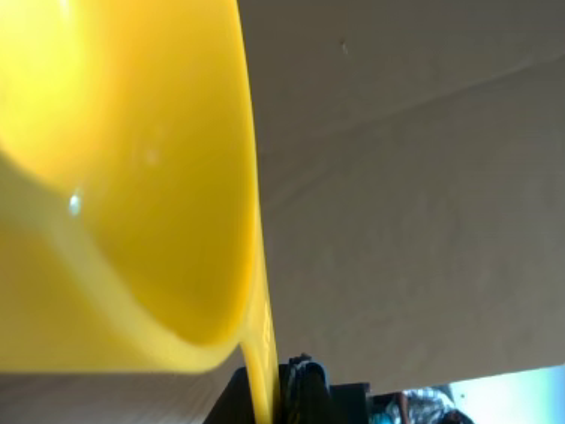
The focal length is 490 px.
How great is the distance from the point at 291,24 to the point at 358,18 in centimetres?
10.1

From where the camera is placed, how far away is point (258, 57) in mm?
752

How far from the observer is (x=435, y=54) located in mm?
666

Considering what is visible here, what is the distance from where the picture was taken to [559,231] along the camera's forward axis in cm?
63.6

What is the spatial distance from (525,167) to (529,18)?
187 millimetres

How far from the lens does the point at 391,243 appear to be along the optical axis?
0.713 m

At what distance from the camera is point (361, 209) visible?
0.723 meters

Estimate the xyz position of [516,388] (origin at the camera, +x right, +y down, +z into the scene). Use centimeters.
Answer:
(142.7, 108.0, 292.8)

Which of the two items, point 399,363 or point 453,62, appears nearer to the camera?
point 453,62

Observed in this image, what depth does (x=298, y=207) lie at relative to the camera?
0.755 meters

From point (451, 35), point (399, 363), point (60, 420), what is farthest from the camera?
point (399, 363)

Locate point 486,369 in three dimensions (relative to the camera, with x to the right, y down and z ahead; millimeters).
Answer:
(290, 225, 686)

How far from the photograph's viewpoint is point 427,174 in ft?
2.250

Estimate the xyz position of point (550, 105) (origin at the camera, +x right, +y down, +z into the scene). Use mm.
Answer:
(343, -136, 625)

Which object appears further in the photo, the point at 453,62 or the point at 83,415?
the point at 453,62

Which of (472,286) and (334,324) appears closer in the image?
(472,286)

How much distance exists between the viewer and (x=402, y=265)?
71.2 centimetres

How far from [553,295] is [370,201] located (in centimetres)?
27.5

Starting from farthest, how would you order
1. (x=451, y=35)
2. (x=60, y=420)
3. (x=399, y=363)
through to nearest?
(x=399, y=363)
(x=451, y=35)
(x=60, y=420)

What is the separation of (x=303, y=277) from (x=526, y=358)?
0.336 metres

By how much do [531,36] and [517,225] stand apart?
0.243m

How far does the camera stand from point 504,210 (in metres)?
0.657

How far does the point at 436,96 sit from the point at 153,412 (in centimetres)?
58.3
